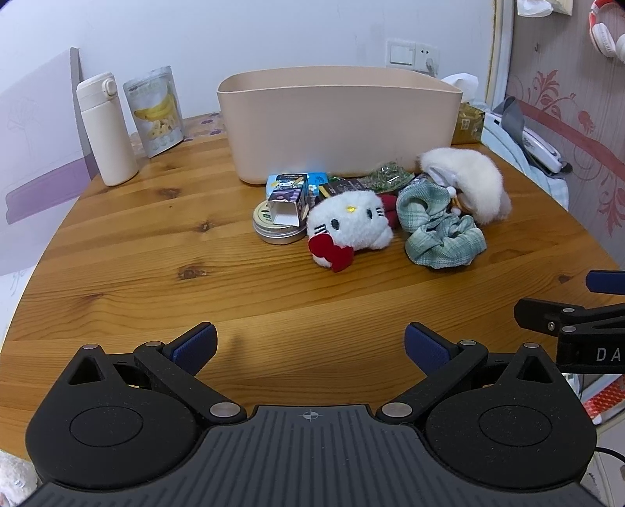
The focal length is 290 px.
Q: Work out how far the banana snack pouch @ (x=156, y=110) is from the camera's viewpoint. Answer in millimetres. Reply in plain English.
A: The banana snack pouch @ (x=156, y=110) lies at roughly 416mm from the camera.
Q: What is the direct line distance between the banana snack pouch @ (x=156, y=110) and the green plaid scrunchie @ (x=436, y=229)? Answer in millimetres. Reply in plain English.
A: In the real scene, the banana snack pouch @ (x=156, y=110) and the green plaid scrunchie @ (x=436, y=229) are separated by 482mm, point to point.
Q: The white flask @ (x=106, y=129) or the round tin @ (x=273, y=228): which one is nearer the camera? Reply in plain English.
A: Between the round tin @ (x=273, y=228) and the white flask @ (x=106, y=129), the nearer to the camera turns out to be the round tin.
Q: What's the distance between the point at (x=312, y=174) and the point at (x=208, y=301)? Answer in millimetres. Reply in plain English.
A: The distance separating the point at (x=312, y=174) and the point at (x=208, y=301) is roughly 177mm.
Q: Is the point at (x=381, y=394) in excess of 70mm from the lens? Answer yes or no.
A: Yes
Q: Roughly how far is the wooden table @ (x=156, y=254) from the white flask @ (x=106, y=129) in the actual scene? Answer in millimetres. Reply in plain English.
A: Measured in 3D, the distance from the wooden table @ (x=156, y=254) to the white flask @ (x=106, y=129) is 241mm.
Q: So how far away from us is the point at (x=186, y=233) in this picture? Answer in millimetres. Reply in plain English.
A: The camera depth at the point at (x=186, y=233) is 277mm.
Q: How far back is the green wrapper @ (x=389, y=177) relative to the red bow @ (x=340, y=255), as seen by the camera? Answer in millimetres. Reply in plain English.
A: Relative to the red bow @ (x=340, y=255), the green wrapper @ (x=389, y=177) is further back by 68mm.
